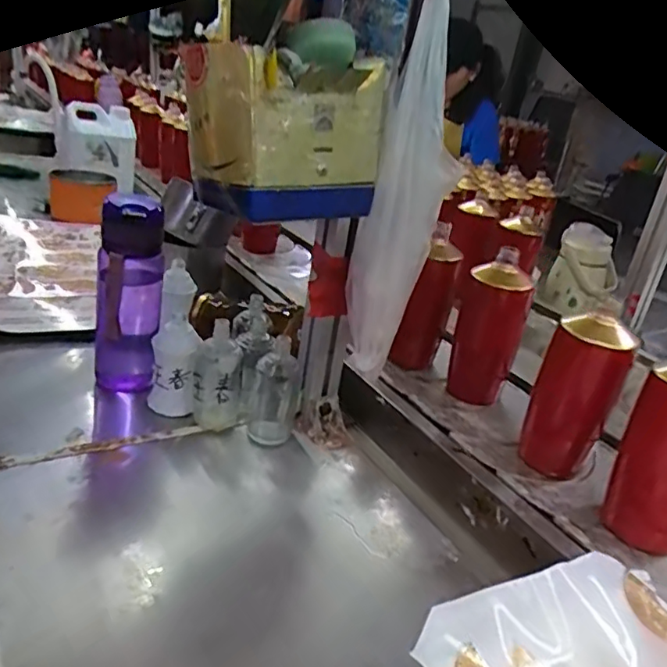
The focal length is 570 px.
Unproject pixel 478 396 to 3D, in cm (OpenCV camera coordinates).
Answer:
(18.9, 8.2, 73.9)

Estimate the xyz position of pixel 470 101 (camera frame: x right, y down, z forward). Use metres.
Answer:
(0.458, -0.774, 1.896)

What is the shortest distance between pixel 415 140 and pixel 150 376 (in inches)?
15.70

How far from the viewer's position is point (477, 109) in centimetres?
191.5

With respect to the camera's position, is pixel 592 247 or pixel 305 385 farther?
pixel 592 247

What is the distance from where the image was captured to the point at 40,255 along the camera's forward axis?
0.927m

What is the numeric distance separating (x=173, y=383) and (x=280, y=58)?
35.8cm

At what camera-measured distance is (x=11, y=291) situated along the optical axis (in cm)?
80.9

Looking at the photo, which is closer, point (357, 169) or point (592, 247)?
point (357, 169)

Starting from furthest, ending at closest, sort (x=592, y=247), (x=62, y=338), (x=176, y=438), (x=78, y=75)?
(x=78, y=75)
(x=592, y=247)
(x=62, y=338)
(x=176, y=438)

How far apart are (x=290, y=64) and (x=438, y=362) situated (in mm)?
480

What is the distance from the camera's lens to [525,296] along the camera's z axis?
0.684m

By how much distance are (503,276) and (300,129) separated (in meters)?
0.328

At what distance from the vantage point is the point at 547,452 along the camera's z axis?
62.5 cm

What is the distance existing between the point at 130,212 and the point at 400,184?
0.282 m

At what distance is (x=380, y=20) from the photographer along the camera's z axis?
51.0 centimetres

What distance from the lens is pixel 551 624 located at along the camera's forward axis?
400 mm

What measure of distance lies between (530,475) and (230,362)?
35.2cm

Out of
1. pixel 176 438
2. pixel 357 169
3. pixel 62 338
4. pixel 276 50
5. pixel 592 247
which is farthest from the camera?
pixel 592 247

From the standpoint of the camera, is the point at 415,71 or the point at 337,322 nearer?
the point at 415,71

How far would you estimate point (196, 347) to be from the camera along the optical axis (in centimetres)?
61.1

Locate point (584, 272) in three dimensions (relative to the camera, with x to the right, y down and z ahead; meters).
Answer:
(0.474, -0.114, 1.071)

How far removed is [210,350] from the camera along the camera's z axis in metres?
0.607
